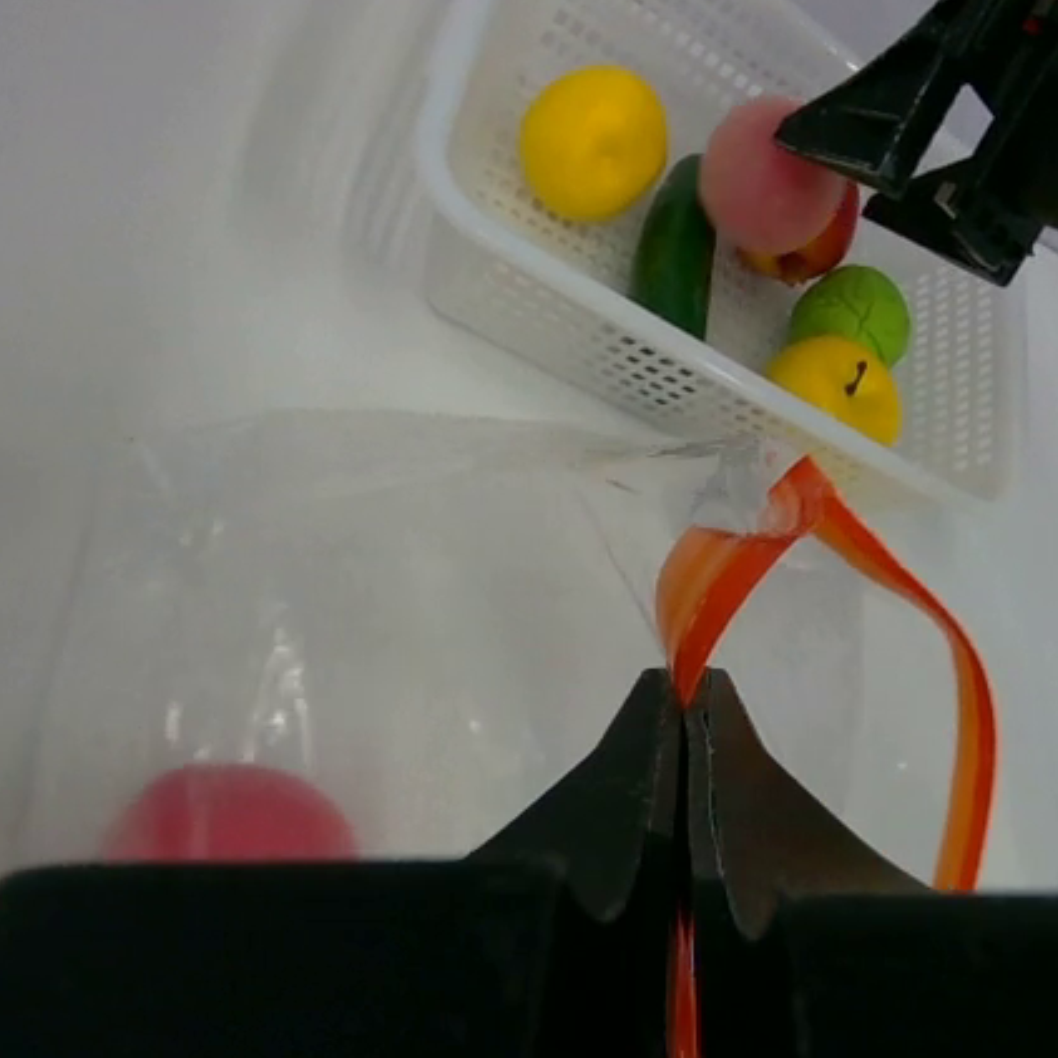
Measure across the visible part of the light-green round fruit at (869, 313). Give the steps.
Physical size ≈ 6.5 cm
Edges: (802, 299), (911, 322)
Size in pixels = sqrt((911 - 802)^2 + (322 - 299)^2) = 111 px
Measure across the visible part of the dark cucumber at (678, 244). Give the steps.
Physical size ≈ 4.3 cm
Edges: (638, 240), (715, 249)
Size in pixels = sqrt((715 - 638)^2 + (249 - 240)^2) = 78 px
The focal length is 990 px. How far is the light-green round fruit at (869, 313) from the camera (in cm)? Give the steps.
Depth = focal length * physical size / size in pixels = 990 * 6.5 / 111 = 58.0 cm
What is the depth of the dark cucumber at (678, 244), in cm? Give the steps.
Depth = focal length * physical size / size in pixels = 990 * 4.3 / 78 = 54.6 cm
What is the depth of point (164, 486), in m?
0.377
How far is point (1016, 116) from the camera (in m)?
0.407
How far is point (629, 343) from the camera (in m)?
0.436
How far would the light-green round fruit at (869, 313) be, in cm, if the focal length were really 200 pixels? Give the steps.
Depth = focal length * physical size / size in pixels = 200 * 6.5 / 111 = 11.7 cm
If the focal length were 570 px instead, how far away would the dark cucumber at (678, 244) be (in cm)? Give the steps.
Depth = focal length * physical size / size in pixels = 570 * 4.3 / 78 = 31.4 cm
